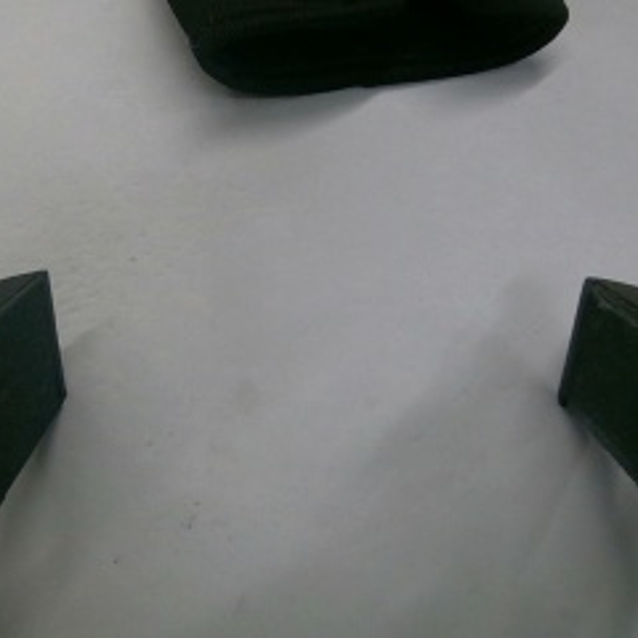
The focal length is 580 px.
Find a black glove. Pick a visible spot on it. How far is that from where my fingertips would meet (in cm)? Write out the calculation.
Where the fingertips would meet: at (302, 294), depth ≈ 10.8 cm
Black glove: at (365, 38), depth ≈ 13.4 cm
Forward = object depth - fingertip depth = 13.4 - 10.8 = 2.6 cm
Right of the fingertips ≈ 1.6 cm
Down from the fingertips ≈ -6.1 cm
Distance = √(forward² + right² + down²) = √(2.6² + 1.6² + (-6.1)²) = 6.8 cm
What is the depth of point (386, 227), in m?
0.12
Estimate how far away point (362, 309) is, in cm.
10.8
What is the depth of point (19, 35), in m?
0.14
